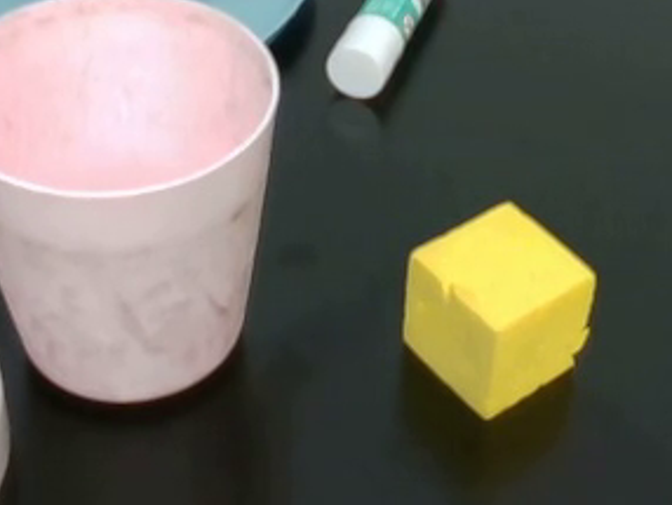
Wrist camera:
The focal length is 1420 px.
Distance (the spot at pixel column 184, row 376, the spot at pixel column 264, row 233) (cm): 5.9
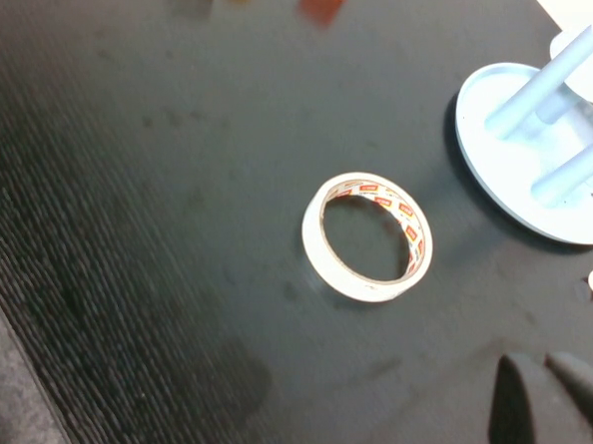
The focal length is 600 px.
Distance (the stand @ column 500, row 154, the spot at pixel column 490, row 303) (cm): 13.4
